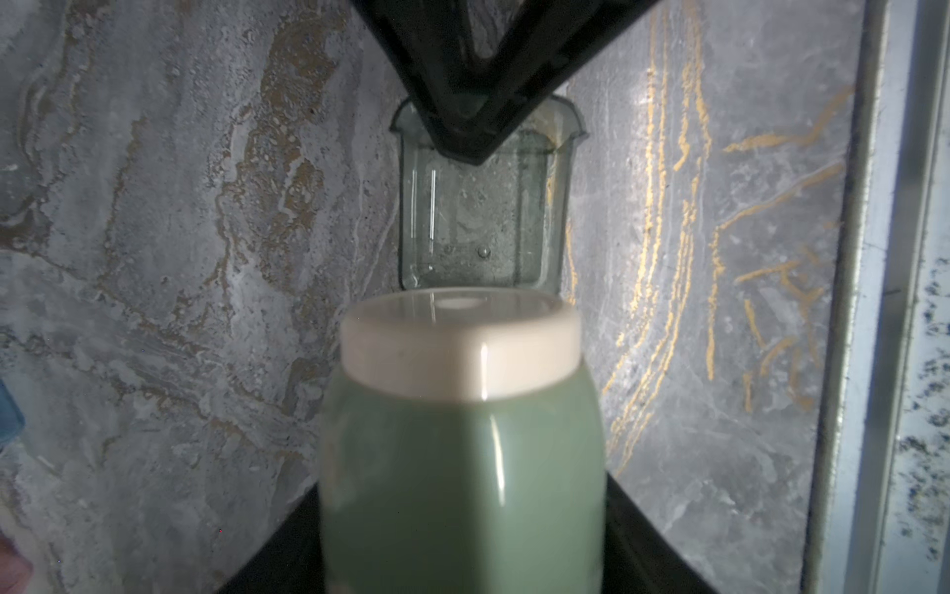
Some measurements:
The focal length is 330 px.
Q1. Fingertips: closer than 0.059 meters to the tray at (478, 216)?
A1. no

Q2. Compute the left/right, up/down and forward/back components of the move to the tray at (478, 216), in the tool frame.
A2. right 0.004 meters, up 0.052 meters, forward 0.058 meters

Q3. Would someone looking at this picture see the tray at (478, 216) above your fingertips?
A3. yes

